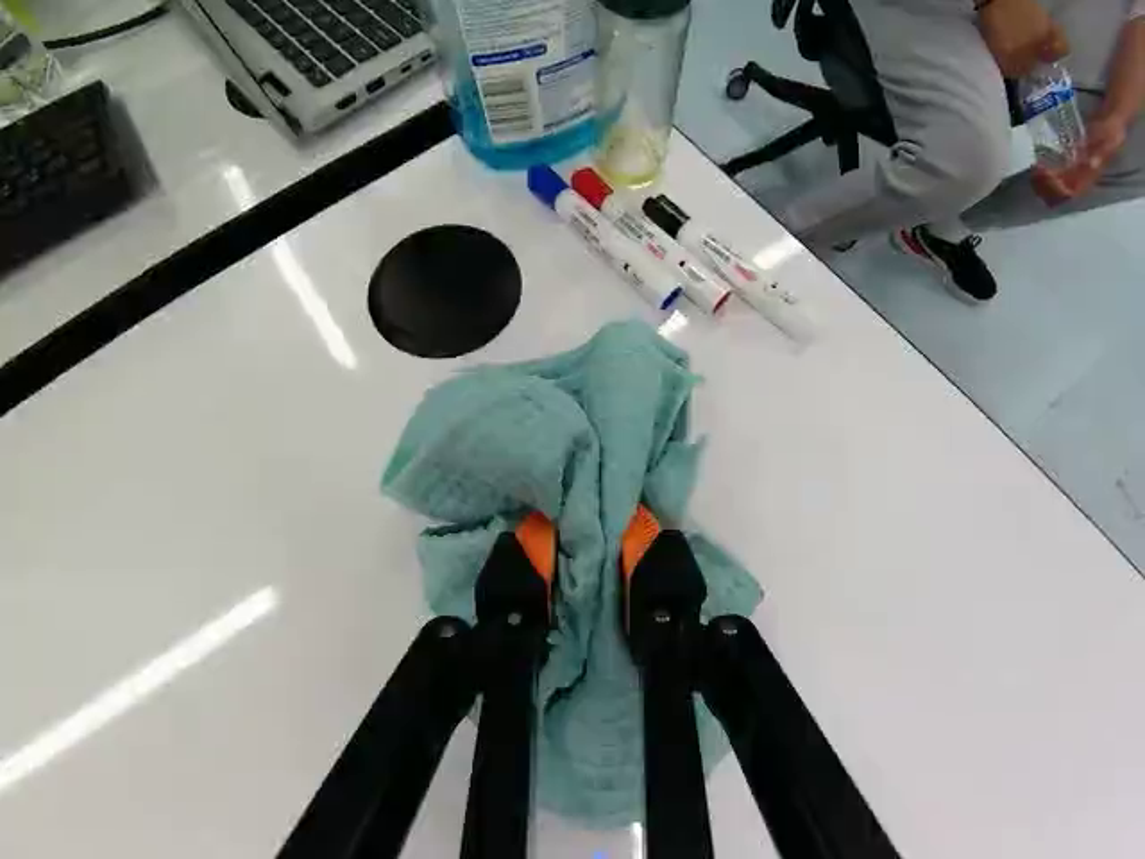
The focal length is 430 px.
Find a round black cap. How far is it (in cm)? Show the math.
Position in the image: (448, 285)
Edges: (369, 291), (519, 291)
Size in the image = 519 − 369 = 150 px
Physical size ≈ 8.9 cm
Distance = focal length × physical size ÷ size in the image = 430 × 8.9 ÷ 150 = 25.5 cm
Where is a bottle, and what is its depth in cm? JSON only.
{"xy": [641, 34], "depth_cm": 19.1}
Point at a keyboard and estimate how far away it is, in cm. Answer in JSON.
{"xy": [324, 36], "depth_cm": 27.7}
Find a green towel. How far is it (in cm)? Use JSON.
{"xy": [569, 437], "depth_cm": 13.0}
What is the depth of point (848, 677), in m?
0.20
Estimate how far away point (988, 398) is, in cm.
109.6
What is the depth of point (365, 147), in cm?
27.6
